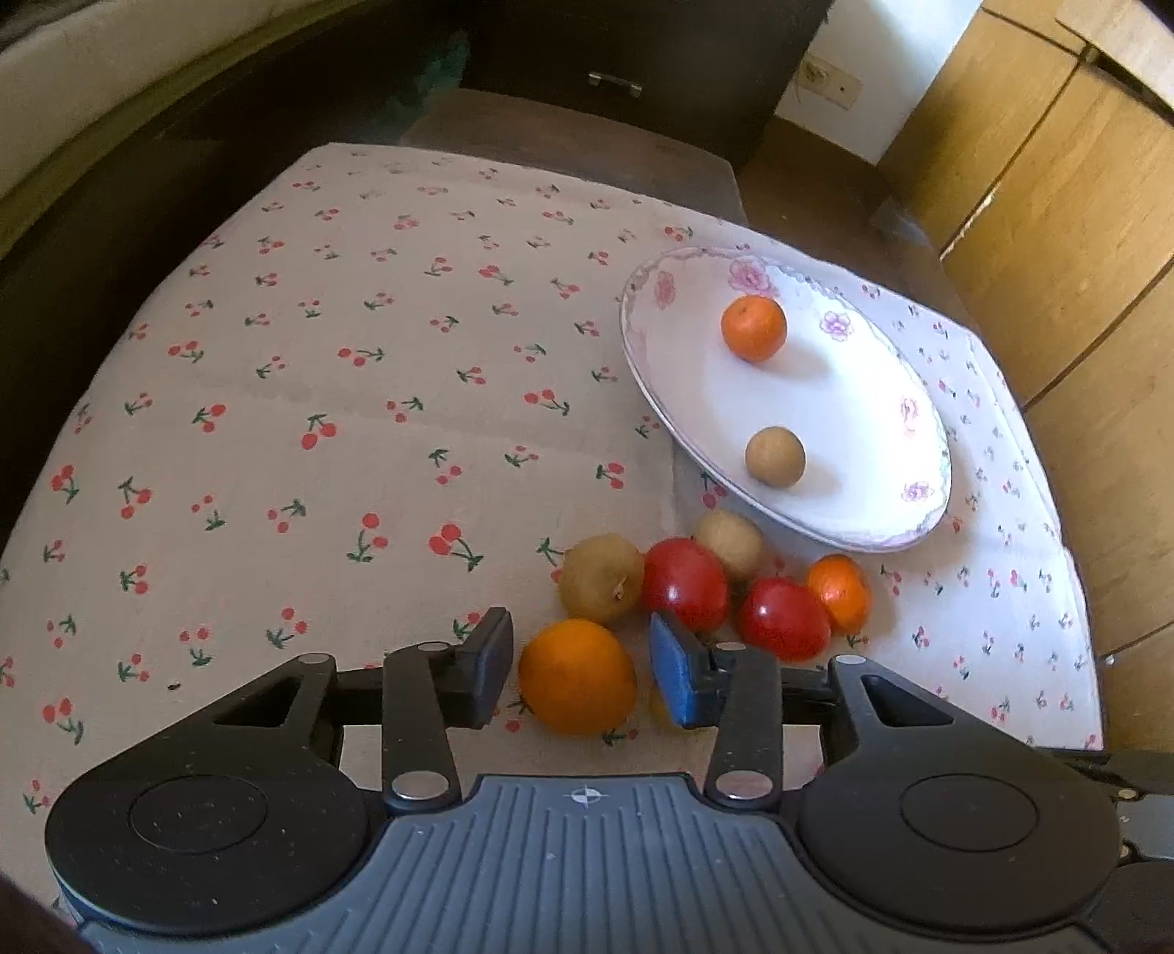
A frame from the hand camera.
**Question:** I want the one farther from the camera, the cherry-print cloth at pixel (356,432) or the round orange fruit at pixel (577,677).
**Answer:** The cherry-print cloth.

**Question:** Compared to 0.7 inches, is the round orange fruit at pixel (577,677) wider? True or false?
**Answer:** True.

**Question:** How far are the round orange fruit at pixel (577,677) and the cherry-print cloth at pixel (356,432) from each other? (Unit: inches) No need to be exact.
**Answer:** 5 inches.

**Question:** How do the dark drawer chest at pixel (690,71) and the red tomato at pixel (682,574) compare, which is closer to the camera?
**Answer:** The red tomato.

